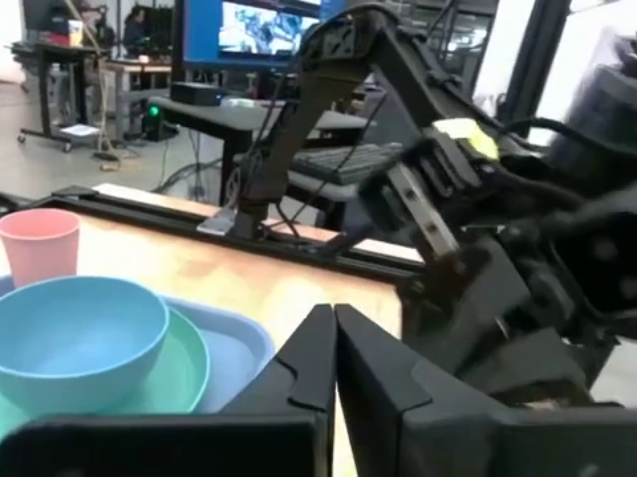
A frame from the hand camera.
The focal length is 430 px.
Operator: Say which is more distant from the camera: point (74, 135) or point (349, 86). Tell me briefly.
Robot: Point (74, 135) lies farther out.
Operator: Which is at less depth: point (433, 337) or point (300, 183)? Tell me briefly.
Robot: Should be point (433, 337).
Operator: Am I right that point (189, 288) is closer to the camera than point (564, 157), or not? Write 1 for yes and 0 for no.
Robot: 0
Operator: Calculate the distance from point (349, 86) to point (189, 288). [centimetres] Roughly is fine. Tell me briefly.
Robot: Roughly 35 cm.
